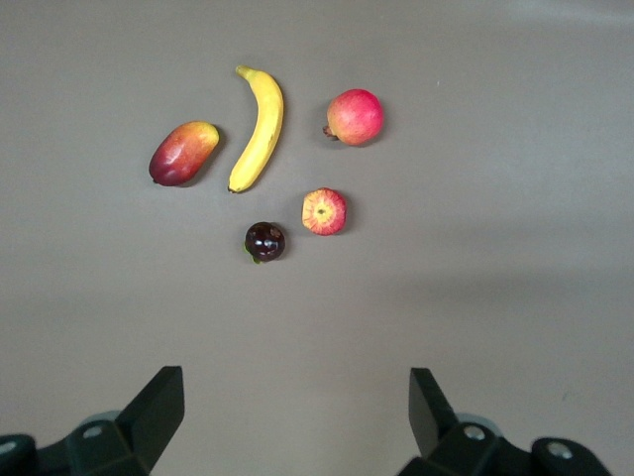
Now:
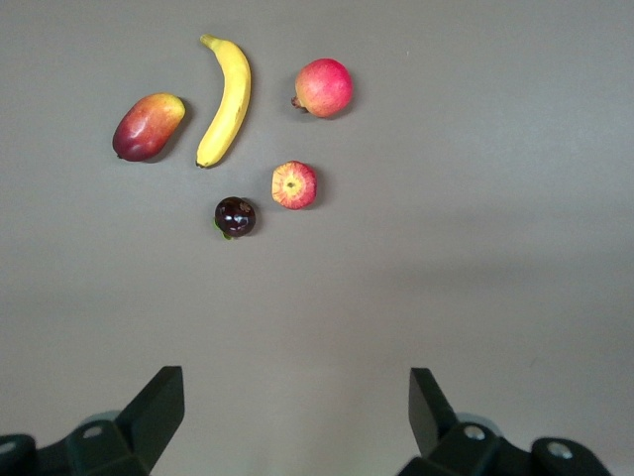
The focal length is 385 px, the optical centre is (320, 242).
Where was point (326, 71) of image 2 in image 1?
[358, 102]
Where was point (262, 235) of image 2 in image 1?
[290, 260]
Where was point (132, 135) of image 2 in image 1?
[168, 161]
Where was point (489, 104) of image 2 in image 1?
[520, 133]
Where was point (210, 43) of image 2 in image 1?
[245, 73]
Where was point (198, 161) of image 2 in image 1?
[230, 186]
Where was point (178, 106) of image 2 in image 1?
[213, 134]
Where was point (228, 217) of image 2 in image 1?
[258, 242]
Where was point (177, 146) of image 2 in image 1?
[210, 171]
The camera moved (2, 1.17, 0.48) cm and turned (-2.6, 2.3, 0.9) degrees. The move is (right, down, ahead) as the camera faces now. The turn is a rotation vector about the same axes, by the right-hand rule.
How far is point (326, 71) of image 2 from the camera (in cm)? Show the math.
In image 1: (358, 102)
Lens distortion: small
With the camera's turn undone = (358, 102) rotated by (2.6, -2.3, -0.9) degrees = (341, 82)
Shift in x = 341 - 326 = 15 px
Pixels from centre = 341 - 320 = 21 px
Depth = (focal length * move right - pixels from centre * move ahead) / shift = (385 * 2 - 21 * 0.48) / 15 = (770 - 10.08) / 15 = 759.92 / 15 = 50.7 cm
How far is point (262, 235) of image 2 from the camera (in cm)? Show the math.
In image 1: (290, 260)
Lens distortion: small
With the camera's turn undone = (290, 260) rotated by (2.6, -2.3, -0.9) degrees = (275, 243)
Shift in x = 275 - 262 = 13 px
Pixels from centre = 275 - 320 = -45 px
Depth = (focal length * move right - pixels from centre * move ahead) / shift = (385 * 2 - (-45) * 0.48) / 13 = (770 - (-21.6)) / 13 = 791.6 / 13 = 60.9 cm
